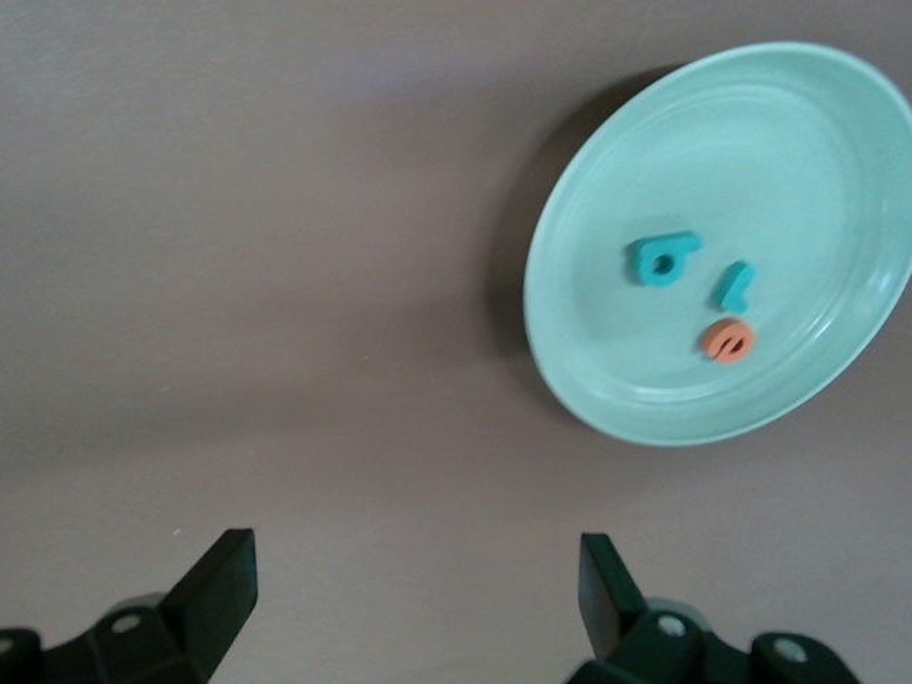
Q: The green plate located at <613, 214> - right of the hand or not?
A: Yes
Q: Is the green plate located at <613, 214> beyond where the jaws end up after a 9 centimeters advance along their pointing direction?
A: Yes
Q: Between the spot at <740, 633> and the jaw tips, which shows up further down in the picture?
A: The spot at <740, 633>
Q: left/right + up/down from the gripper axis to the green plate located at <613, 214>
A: Right by 8.5 centimeters; up by 10.9 centimeters
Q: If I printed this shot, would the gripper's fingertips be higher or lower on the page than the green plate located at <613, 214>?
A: Lower
